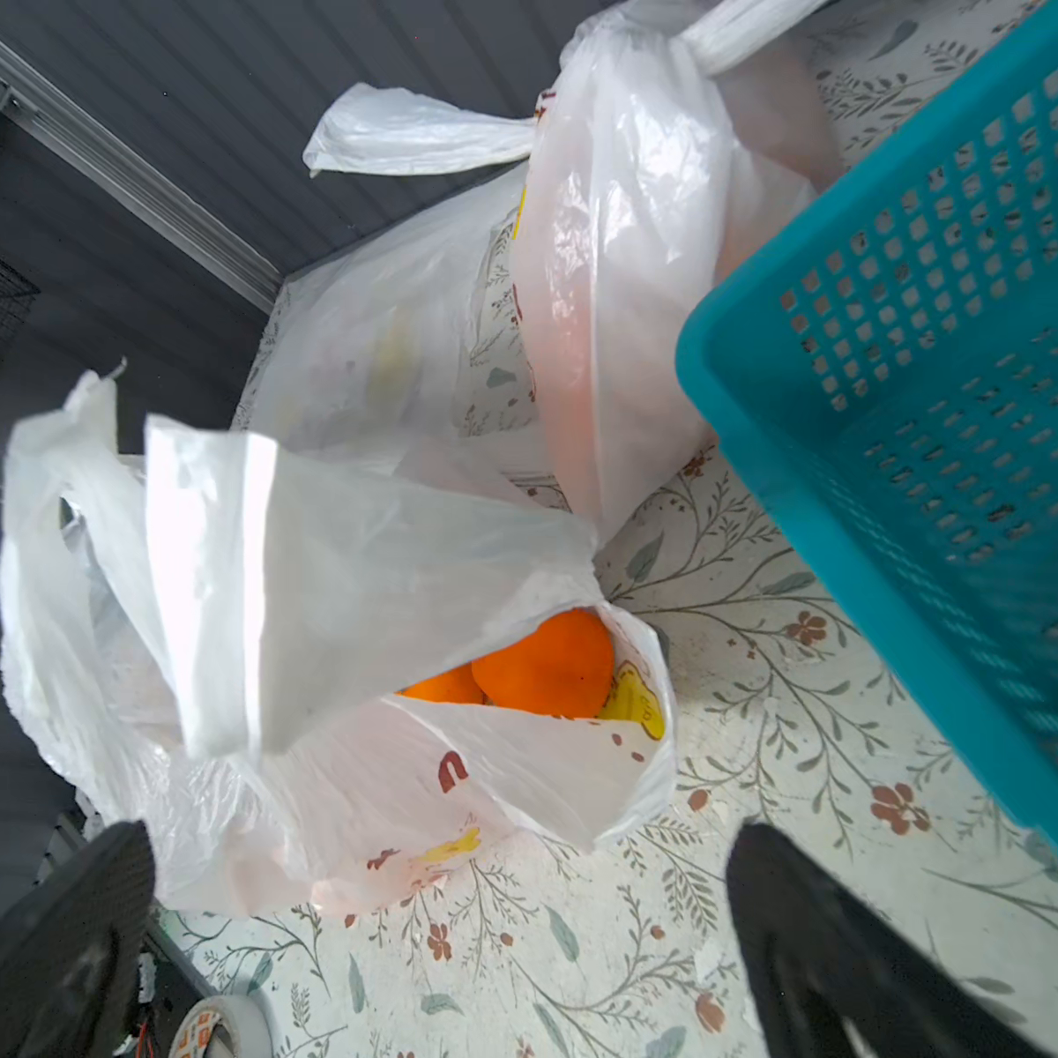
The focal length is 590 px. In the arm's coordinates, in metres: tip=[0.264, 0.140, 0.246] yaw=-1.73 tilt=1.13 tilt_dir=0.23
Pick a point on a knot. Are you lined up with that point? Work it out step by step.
Knot: at (645, 43)
Spot straight below the gripper: (791, 882)
Error right in the picture ≈ 0.055 m (measured in the arm's xy plane; from this camera angle, the point appears left of the landing spot)
Error up in the picture ≈ 0.287 m
Picture right, in the arm's axes = (cos(yaw), sin(yaw)) = (cos(-1.73), sin(-1.73)) = (-0.159, -0.987)
Picture up, in the arm's axes = (-sin(yaw), cos(yaw)) = (0.987, -0.159)
Move = error right × picture right + error up × picture up = 0.055 × (-0.159, -0.987) + 0.287 × (0.987, -0.159) = (0.275, -0.100) m
New position = tip + move = (0.264, 0.140) + (0.275, -0.100) = (0.539, 0.040) m
Distance to move = √(0.275² + (-0.100)²) = 0.293 m
Lined up (within 0.02 m)? 0.293 ≥ 0.02, so no
